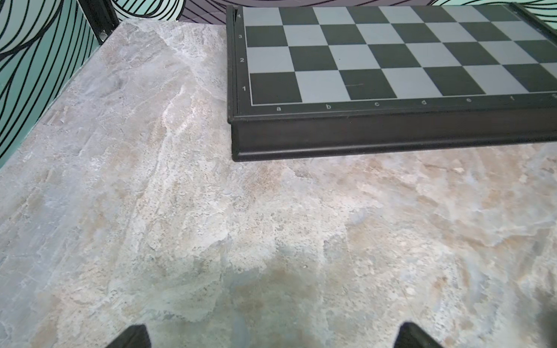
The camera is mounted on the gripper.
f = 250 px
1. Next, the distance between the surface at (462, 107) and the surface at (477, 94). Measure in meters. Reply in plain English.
A straight line from the surface at (462, 107) to the surface at (477, 94) would be 0.025 m long.
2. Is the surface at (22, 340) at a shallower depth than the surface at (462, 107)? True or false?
true
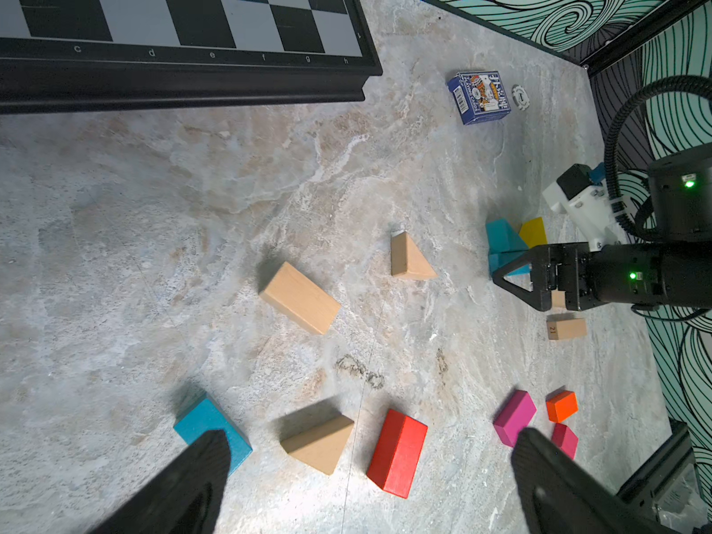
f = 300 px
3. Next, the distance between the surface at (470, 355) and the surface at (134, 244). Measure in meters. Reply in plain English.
A straight line from the surface at (470, 355) to the surface at (134, 244) would be 0.339 m long.
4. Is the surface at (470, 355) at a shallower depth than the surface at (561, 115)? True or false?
true
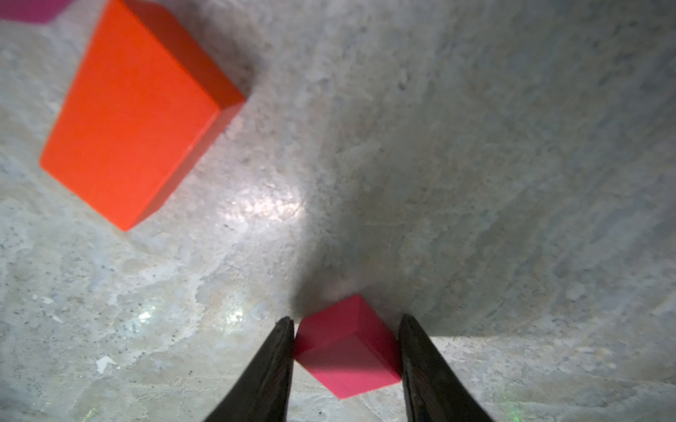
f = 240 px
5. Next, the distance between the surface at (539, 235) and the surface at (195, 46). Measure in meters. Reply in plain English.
A straight line from the surface at (539, 235) to the surface at (195, 46) would be 0.112 m long.
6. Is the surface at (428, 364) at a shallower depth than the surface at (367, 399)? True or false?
true
